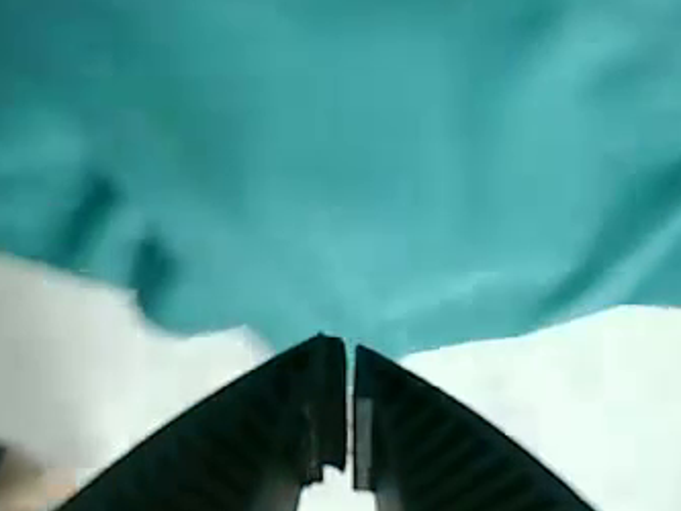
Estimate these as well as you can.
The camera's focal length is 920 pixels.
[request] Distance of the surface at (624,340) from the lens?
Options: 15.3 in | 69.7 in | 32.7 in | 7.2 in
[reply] 7.2 in
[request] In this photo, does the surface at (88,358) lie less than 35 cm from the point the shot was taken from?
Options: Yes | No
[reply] Yes
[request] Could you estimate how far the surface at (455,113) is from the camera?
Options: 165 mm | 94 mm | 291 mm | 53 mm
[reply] 165 mm
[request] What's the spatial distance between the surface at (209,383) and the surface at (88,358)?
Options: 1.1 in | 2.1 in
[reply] 1.1 in
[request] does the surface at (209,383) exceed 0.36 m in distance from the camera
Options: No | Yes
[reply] No
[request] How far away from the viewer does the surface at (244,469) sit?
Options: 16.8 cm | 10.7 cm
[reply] 10.7 cm
